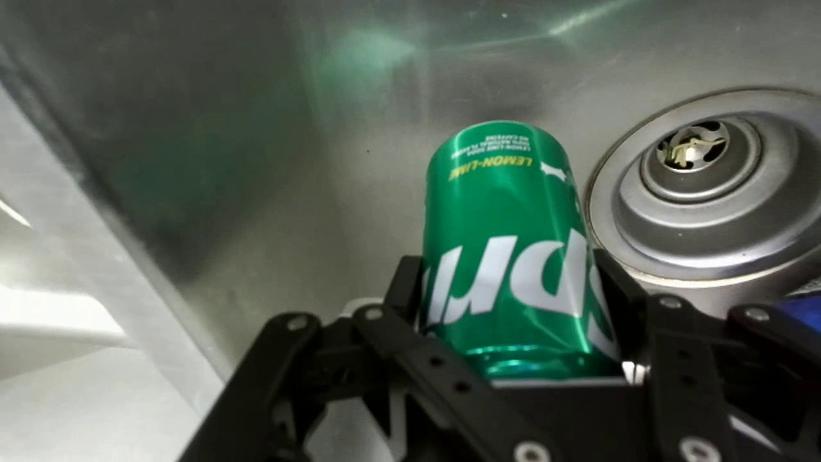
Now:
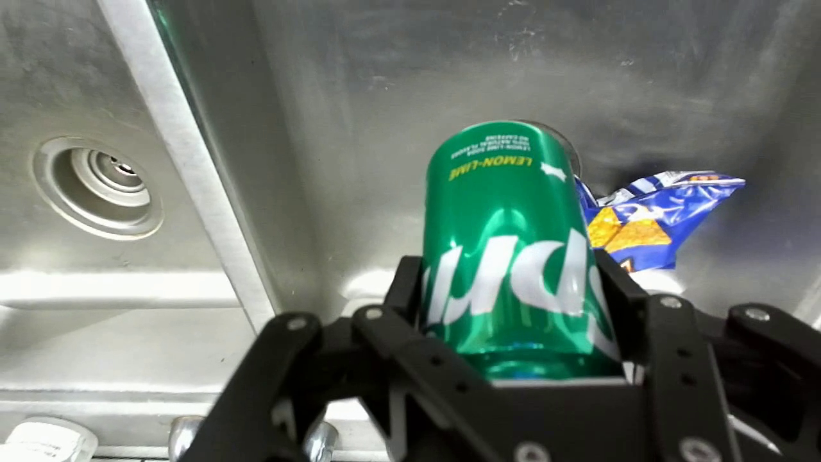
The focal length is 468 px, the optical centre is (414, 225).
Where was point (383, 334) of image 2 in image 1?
on the gripper
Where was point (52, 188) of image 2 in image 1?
out of view
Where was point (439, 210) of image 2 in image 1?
on the gripper
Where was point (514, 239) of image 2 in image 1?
moved
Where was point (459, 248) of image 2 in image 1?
moved
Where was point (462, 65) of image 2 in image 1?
out of view
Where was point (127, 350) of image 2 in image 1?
[87, 410]
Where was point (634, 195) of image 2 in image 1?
out of view
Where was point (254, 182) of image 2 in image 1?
[211, 202]
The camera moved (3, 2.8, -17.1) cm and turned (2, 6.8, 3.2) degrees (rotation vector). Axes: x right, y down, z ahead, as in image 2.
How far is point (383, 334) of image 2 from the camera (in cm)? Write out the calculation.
Same point in image 1: it moves with the camera, so can't triangulate
Depth by eye ≈ 10.9 cm
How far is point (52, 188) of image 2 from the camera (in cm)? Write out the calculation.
Same point in image 1: out of view, so can't triangulate
Depth by eye ≈ 44.1 cm
